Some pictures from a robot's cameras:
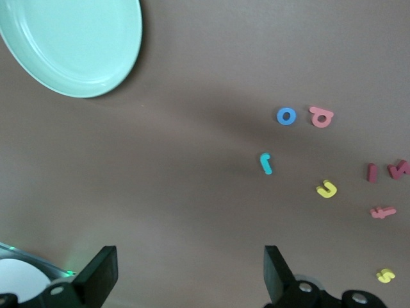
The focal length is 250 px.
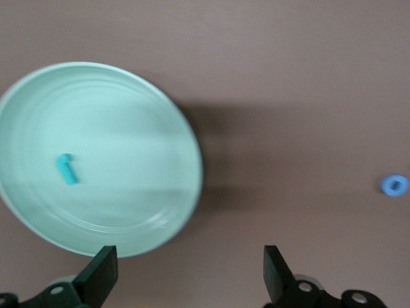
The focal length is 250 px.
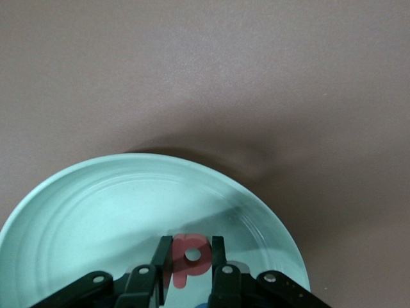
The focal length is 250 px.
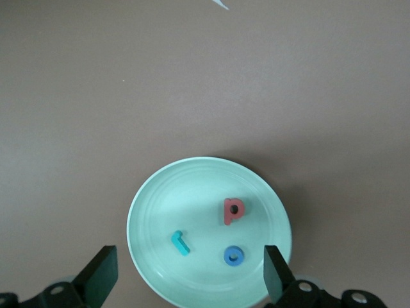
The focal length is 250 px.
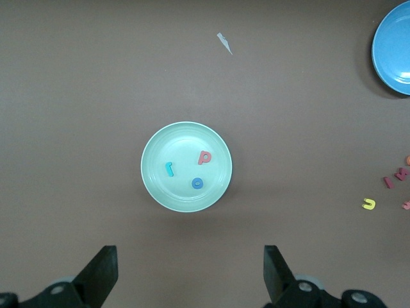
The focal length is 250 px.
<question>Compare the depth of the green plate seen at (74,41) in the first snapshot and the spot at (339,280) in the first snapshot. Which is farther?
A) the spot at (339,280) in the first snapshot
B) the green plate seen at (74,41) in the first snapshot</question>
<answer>A</answer>
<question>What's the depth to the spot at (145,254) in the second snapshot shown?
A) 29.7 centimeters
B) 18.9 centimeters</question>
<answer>A</answer>
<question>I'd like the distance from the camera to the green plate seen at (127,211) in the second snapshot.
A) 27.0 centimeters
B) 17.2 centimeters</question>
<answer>A</answer>
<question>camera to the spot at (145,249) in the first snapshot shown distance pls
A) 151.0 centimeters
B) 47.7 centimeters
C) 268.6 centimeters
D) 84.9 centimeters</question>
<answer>B</answer>
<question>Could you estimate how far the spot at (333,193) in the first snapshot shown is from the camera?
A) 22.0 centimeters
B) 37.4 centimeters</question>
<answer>B</answer>
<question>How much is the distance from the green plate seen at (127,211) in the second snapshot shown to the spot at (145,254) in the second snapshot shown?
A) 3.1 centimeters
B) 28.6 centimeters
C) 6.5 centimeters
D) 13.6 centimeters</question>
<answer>C</answer>
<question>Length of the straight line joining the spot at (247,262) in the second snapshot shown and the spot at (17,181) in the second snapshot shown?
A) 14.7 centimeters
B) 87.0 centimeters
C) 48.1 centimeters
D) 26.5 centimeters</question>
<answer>D</answer>
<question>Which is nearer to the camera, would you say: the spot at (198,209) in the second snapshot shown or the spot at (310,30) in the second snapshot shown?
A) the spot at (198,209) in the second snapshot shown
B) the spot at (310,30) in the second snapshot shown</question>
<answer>B</answer>
